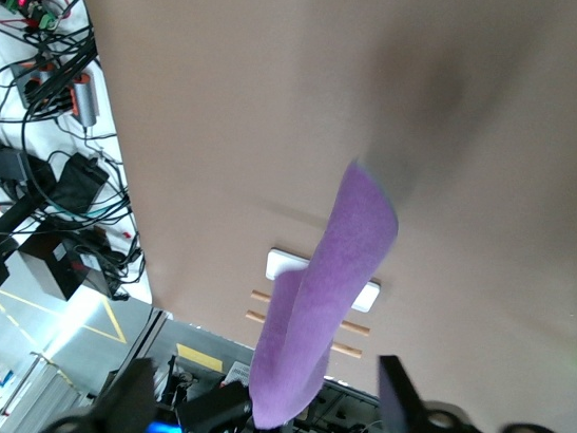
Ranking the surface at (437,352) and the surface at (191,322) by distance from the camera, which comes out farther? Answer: the surface at (191,322)
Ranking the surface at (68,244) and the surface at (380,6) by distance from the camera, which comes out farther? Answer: the surface at (68,244)
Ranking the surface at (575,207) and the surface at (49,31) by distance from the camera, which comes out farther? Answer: the surface at (49,31)
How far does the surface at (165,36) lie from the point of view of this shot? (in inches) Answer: approx. 22.4 inches
